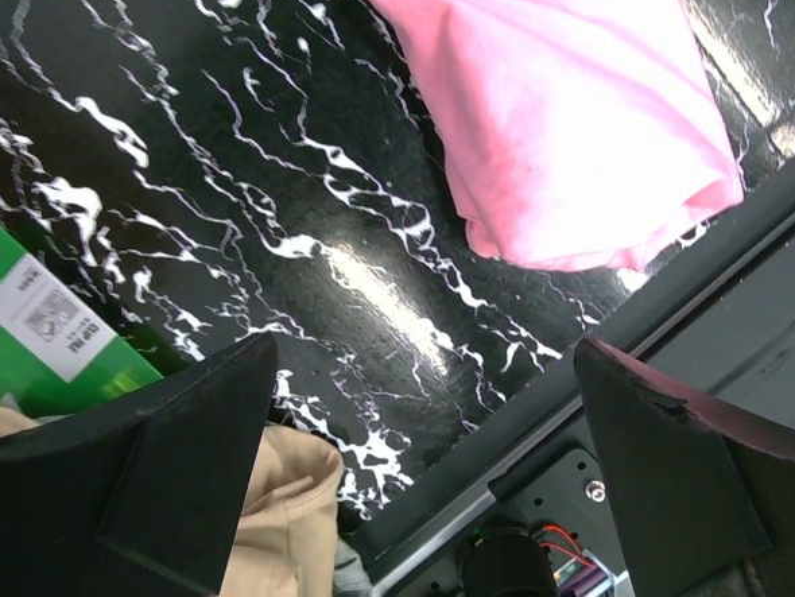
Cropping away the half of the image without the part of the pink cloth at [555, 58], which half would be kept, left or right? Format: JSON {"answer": "right"}
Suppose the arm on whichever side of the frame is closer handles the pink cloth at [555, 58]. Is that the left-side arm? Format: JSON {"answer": "no"}
